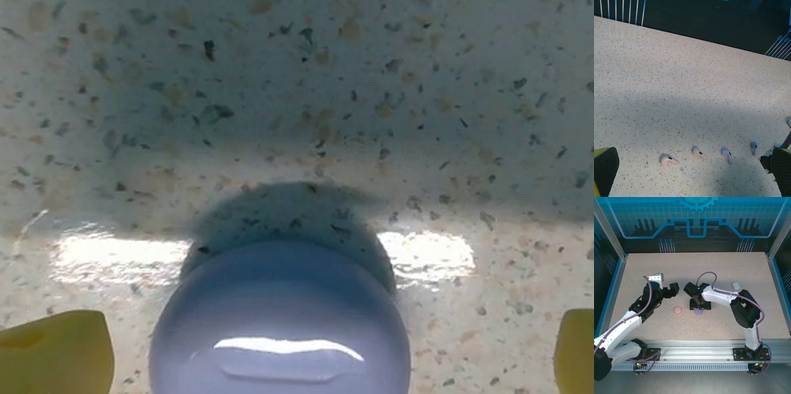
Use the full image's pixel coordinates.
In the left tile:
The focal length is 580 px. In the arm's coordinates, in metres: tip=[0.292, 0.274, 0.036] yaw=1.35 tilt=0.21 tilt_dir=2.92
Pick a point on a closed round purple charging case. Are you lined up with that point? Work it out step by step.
Closed round purple charging case: pixel (280, 354)
Spot straight below the gripper: (332, 313)
Error right in the image ≈ -0.009 m
Error up in the image ≈ -0.007 m
Image right, in the arm's axes = (cos(yaw), sin(yaw)) = (cos(1.35), sin(1.35)) = (0.219, 0.976)
Image up, in the arm's axes = (-sin(yaw), cos(yaw)) = (-0.976, 0.219)
Move = error right × image right + error up × image up = -0.009 × (0.219, 0.976) + (-0.007) × (-0.976, 0.219) = (0.005, -0.010) m
New position = tip + move = (0.292, 0.274) + (0.005, -0.010) = (0.297, 0.264) m
Distance to move = √(0.005² + (-0.010)²) = 0.011 m
Lined up (within 0.02 m)? 0.011 < 0.02, so yes
